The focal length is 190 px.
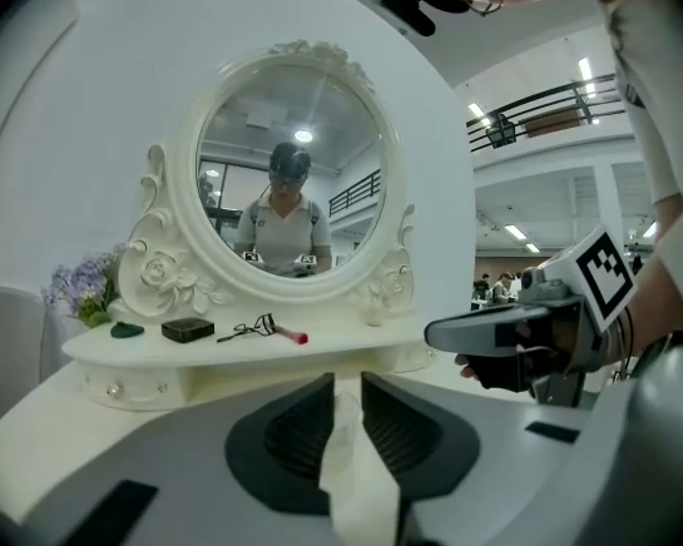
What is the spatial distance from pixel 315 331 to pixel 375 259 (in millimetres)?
213

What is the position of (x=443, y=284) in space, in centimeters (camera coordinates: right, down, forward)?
(37.6, 4.3, 64.8)

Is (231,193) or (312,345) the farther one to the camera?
(231,193)

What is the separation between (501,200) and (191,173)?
3911 millimetres

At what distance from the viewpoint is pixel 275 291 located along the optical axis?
1.109ft

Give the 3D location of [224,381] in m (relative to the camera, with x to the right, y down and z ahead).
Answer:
(-0.204, 0.189, 0.272)

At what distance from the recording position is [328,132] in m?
0.443

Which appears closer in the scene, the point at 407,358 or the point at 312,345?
the point at 312,345

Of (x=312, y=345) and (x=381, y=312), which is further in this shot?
(x=381, y=312)

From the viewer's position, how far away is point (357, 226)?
1.590ft

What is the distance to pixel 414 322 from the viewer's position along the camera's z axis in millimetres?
488

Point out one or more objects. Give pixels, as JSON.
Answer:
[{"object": "oval mirror", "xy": [292, 184]}, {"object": "pale pot", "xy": [344, 435]}]

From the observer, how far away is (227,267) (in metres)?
0.298

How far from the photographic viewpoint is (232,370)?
0.290m

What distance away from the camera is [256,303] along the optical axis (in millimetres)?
329

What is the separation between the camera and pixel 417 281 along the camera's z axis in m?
0.563

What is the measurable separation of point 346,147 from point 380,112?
146 millimetres

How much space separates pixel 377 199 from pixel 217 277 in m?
0.429
